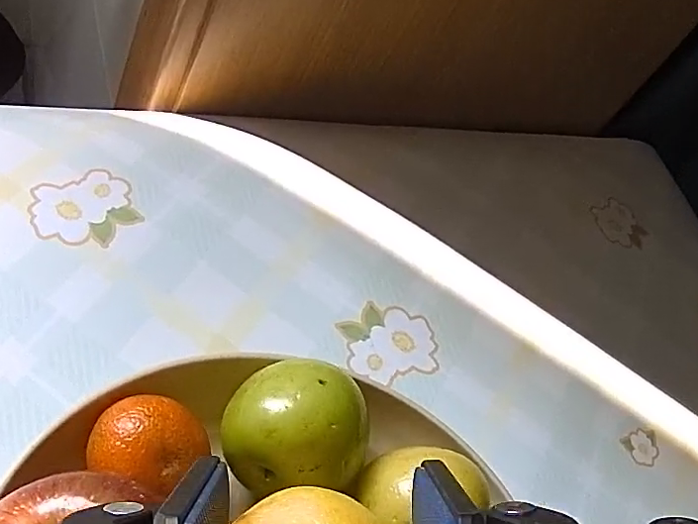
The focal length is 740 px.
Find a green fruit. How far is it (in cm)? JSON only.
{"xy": [294, 427], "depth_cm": 22.0}
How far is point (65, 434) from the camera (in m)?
0.206
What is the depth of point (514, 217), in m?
0.391
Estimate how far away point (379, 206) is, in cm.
35.2
